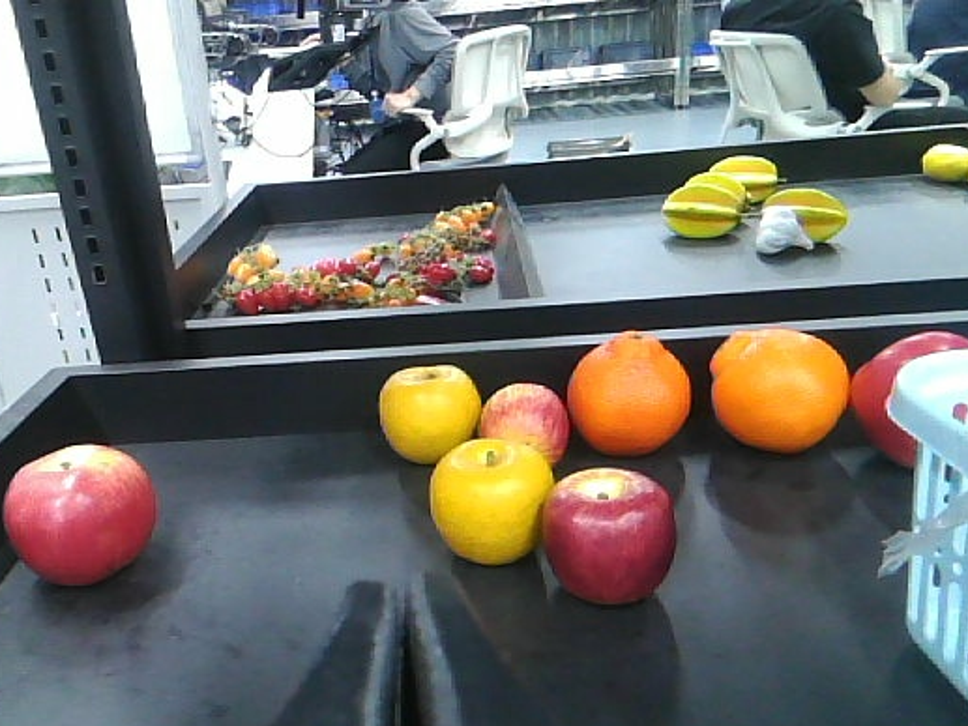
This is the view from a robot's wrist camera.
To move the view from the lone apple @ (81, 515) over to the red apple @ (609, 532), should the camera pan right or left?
right
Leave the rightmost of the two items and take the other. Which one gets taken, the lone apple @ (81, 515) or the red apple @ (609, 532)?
the lone apple
